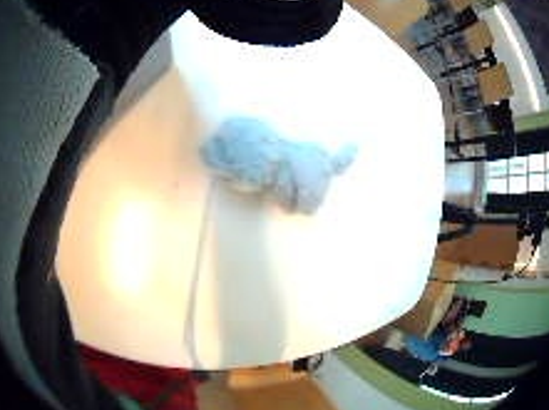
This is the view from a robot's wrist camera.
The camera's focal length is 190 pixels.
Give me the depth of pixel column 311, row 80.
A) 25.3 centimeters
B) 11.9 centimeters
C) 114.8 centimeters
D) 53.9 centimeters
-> A)
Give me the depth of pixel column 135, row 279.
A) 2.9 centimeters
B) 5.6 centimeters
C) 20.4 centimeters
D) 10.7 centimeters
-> C)
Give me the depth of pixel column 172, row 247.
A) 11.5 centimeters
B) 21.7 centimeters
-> B)
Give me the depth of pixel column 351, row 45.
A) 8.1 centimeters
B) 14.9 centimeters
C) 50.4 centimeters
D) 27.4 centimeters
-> D)
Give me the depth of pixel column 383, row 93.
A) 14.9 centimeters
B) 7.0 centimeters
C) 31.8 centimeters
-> C)
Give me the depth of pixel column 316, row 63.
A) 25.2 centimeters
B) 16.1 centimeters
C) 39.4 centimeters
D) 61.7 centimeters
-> A)
